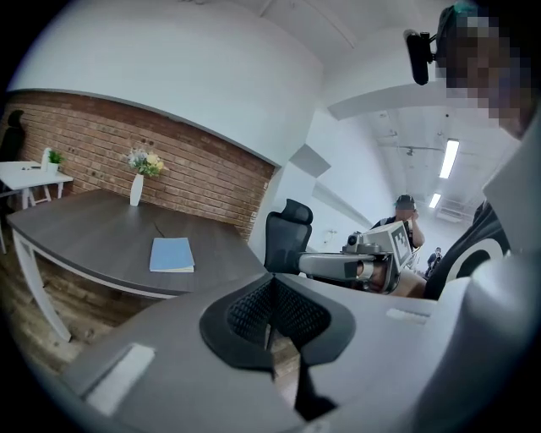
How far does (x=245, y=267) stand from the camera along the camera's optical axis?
552 mm

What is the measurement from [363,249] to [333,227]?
2051 millimetres

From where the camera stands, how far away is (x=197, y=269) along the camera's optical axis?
1.344ft

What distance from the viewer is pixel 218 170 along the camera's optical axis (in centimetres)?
97.3

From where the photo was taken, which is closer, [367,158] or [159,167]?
[159,167]

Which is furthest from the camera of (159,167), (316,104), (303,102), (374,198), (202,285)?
(374,198)

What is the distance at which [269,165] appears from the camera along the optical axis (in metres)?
1.188

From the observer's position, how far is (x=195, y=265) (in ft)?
1.385

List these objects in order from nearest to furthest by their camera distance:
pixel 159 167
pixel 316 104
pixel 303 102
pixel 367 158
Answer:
pixel 159 167
pixel 316 104
pixel 303 102
pixel 367 158

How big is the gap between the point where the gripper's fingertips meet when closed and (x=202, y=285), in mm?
374

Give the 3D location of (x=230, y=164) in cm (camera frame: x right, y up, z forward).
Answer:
(-34.9, 42.2, 100.7)

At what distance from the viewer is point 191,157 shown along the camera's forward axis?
84.2 centimetres

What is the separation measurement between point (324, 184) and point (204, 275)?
5.051 feet

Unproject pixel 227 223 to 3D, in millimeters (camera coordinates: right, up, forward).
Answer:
(-392, -81, 1102)

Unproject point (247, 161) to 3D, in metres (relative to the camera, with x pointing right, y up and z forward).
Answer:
(-0.218, 0.474, 1.072)

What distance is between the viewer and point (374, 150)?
203.3 centimetres

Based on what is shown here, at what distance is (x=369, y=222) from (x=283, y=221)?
277.8cm

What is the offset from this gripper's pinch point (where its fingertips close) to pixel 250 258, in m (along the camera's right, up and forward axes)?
(-0.122, -0.183, 0.552)

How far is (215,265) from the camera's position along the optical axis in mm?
479

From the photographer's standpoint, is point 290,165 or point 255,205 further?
point 255,205

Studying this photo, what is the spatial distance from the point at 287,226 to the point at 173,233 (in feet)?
2.616

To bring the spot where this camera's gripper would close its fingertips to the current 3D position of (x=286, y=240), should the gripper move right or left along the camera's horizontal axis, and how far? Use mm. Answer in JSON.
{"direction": "right", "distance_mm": 109}

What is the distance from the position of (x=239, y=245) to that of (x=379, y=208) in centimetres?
370.1

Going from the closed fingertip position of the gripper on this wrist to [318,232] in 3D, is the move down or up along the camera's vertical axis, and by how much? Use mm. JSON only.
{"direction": "down", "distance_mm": 218}

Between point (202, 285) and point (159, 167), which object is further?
point (159, 167)

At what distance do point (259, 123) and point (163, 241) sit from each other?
3.370ft

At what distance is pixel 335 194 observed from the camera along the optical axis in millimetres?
1669
